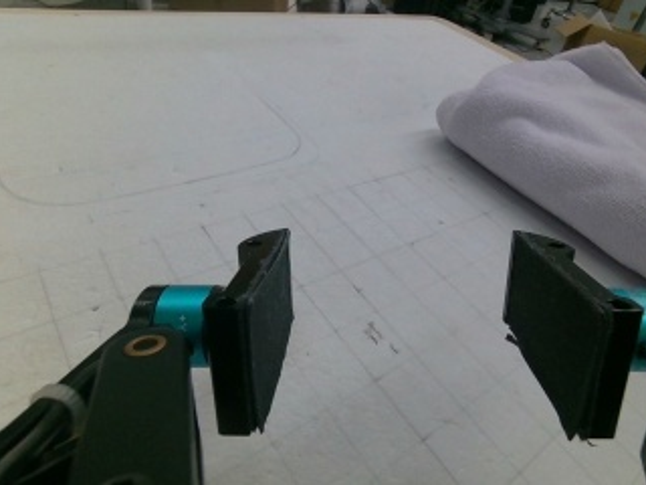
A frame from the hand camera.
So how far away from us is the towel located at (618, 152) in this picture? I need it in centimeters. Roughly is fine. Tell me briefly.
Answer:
The towel located at (618, 152) sits about 22 cm away.
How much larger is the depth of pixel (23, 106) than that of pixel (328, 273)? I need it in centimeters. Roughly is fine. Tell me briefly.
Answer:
6 cm.
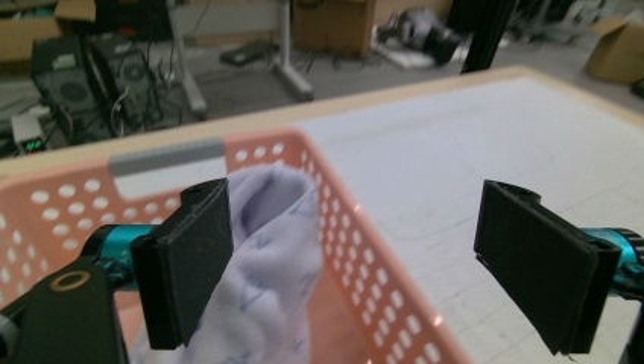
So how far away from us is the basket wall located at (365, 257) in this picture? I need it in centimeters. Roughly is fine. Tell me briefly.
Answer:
The basket wall located at (365, 257) sits about 21 cm away.
